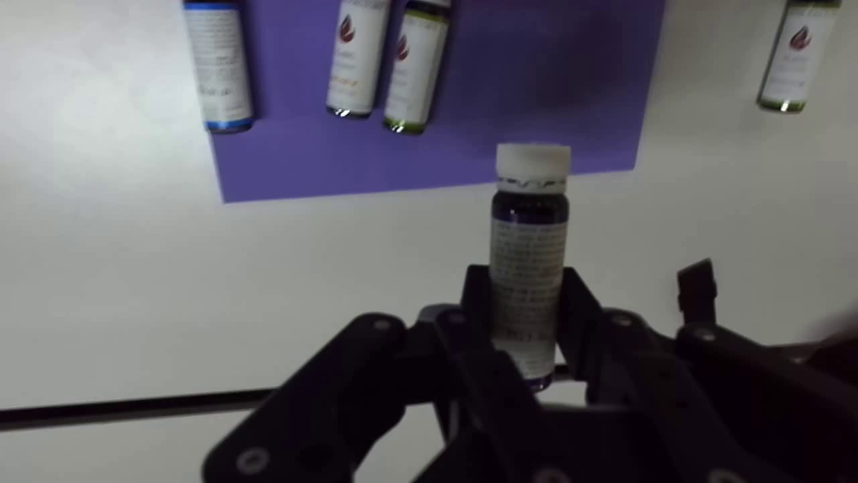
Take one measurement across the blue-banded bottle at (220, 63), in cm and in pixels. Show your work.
Actual size ≈ 2.4 cm
Opposite edges: (195, 68), (246, 59)
Apparent size = √((246 − 195)² + (68 − 59)²) = 52 px
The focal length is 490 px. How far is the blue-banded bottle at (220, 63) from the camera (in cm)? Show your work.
Distance from the camera = focal length × actual size / apparent size = 490 × 2.4 / 52 = 22.6 cm
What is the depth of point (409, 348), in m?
0.121
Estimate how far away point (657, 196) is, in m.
0.343
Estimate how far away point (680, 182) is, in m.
0.342
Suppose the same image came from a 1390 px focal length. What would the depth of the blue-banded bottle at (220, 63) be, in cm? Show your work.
Distance from the camera = focal length × actual size / apparent size = 1390 × 2.4 / 52 = 64.2 cm
